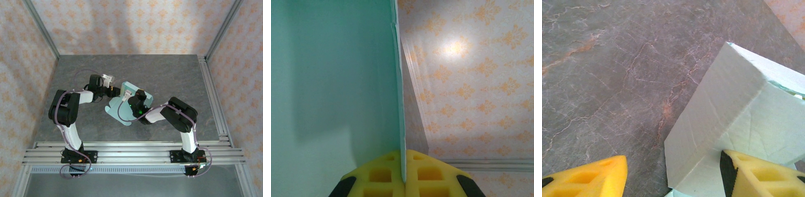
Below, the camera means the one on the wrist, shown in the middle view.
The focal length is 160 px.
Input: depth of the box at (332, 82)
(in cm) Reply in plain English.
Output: Looking through the camera, the box at (332, 82) is about 12.8 cm away.
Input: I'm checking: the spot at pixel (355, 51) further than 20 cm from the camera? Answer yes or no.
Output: no
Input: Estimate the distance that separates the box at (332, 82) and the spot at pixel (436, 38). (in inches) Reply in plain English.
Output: The box at (332, 82) and the spot at pixel (436, 38) sit about 14.4 in from each other.
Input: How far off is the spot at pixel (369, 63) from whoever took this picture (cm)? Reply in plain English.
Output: The estimated depth of the spot at pixel (369, 63) from the camera is 11.8 cm.
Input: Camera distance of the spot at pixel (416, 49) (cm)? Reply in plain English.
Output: The spot at pixel (416, 49) is at a depth of 45.6 cm.
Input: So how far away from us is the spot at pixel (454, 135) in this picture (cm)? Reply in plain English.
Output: From where the picture was taken, the spot at pixel (454, 135) is about 61.4 cm away.
